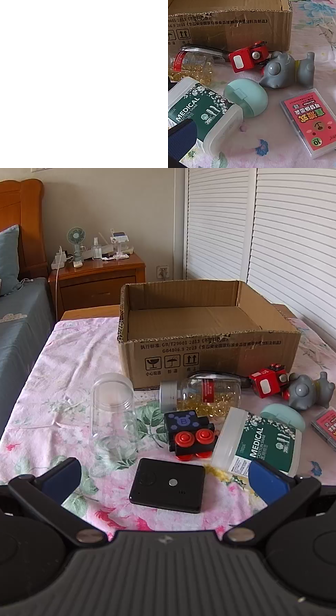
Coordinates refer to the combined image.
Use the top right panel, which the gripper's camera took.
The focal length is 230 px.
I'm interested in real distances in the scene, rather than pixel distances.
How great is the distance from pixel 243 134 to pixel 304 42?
0.20m

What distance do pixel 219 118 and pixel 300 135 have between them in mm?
92

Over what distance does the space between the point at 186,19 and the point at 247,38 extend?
9.6 centimetres

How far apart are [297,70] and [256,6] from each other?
0.684 feet

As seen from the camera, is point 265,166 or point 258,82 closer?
point 265,166

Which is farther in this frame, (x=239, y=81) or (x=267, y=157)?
(x=239, y=81)

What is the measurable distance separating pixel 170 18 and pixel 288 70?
0.19 m

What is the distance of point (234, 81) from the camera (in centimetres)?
30.0

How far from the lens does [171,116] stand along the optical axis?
9.39 inches

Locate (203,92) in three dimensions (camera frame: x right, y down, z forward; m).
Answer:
(-0.055, 0.010, 0.258)

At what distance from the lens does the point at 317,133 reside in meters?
0.25

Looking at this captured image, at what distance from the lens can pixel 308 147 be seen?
9.48 inches

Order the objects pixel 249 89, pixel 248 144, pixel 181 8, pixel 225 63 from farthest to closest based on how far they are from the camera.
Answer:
pixel 181 8 > pixel 225 63 > pixel 249 89 > pixel 248 144

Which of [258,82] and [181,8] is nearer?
[258,82]

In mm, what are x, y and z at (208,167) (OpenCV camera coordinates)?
(-49, 92, 239)

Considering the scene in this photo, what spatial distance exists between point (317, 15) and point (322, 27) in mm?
47

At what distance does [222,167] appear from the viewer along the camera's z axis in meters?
0.24

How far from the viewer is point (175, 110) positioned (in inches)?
9.50

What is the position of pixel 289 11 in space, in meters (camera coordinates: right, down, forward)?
(0.052, -0.103, 0.310)

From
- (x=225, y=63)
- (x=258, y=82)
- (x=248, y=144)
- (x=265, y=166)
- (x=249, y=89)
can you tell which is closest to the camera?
(x=265, y=166)

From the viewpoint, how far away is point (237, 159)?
0.24 m

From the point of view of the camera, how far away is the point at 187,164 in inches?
9.52

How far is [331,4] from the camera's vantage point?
474 mm
